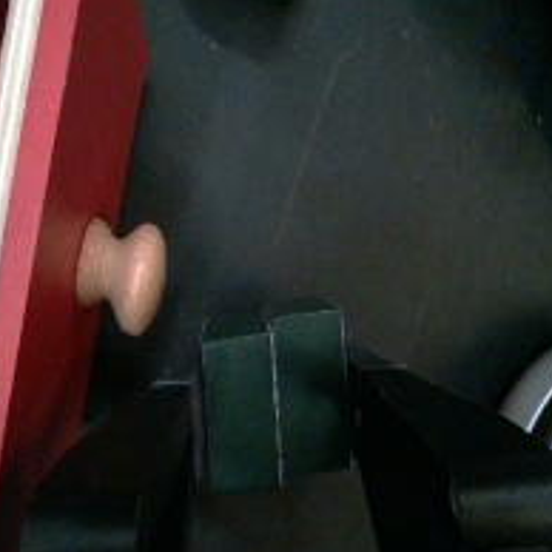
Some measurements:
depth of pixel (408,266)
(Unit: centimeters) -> ~17.8 cm.
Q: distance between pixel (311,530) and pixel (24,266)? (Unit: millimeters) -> ~143 mm.
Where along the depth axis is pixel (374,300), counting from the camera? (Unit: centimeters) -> ~17.6 cm.
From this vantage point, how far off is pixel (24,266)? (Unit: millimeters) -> ~74 mm.
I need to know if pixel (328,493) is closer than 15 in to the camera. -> Yes.
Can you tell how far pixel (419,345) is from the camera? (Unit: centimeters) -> ~18.1 cm.
